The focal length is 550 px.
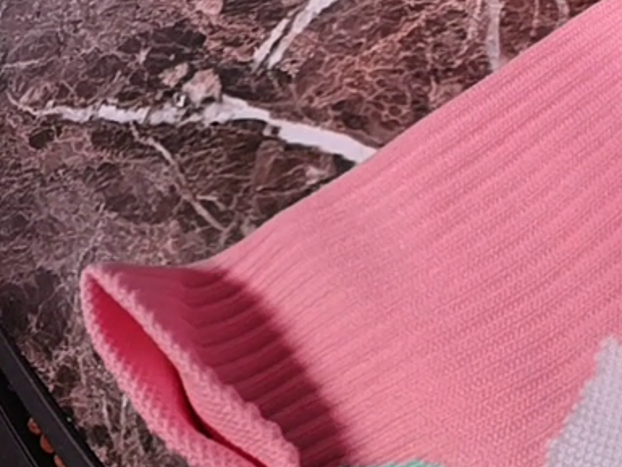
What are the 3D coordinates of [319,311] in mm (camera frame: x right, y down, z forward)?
(2, 15, 104)

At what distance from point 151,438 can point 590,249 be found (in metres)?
0.104

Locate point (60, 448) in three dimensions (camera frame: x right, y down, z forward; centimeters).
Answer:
(-6.8, 6.0, 13.4)

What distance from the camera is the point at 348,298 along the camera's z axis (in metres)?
0.103

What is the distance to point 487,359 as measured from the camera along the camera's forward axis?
87 mm

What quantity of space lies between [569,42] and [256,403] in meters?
0.091

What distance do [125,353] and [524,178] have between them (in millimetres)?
79

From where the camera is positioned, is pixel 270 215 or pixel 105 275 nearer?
pixel 105 275

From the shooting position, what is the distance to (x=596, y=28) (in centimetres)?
9.5

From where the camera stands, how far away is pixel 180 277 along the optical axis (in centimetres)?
11.1

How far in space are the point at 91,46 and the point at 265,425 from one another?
6.24 inches

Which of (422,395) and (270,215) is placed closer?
(422,395)

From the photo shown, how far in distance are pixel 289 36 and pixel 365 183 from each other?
5.7 cm

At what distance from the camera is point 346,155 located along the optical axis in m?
0.124

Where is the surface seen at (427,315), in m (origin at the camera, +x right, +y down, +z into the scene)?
(0.020, 0.014, 0.094)

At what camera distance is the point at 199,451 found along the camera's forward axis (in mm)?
90

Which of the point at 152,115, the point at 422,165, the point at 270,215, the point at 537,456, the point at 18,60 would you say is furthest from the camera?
the point at 18,60

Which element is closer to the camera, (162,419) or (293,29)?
(162,419)

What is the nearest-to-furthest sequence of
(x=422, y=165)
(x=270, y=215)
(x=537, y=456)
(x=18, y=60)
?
(x=537, y=456), (x=422, y=165), (x=270, y=215), (x=18, y=60)

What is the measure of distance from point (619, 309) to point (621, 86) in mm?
41

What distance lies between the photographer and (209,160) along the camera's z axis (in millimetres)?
141

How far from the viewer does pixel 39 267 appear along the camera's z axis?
6.26 inches

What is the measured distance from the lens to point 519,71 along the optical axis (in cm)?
10.0
